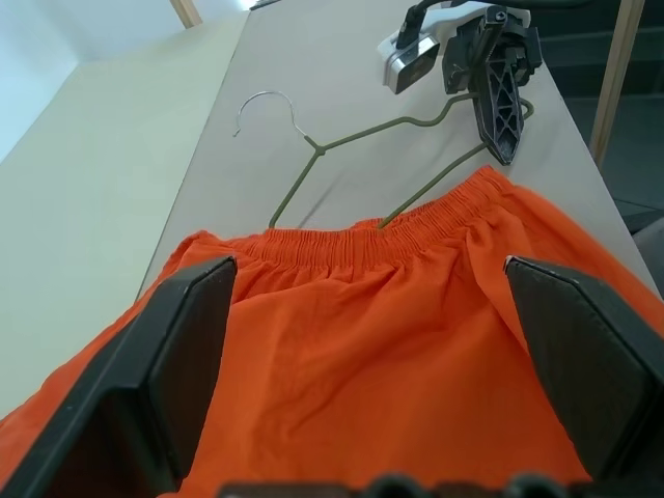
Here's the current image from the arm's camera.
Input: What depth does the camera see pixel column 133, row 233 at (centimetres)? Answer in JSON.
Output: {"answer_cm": 43}
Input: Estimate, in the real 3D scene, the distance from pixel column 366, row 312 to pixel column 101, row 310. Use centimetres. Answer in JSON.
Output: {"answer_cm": 26}
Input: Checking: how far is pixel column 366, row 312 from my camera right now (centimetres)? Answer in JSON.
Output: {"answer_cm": 26}
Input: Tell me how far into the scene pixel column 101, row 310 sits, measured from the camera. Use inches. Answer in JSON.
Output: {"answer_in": 15}
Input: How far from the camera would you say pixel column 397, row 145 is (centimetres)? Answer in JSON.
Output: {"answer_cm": 38}
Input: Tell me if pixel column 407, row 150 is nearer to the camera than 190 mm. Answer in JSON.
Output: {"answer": false}
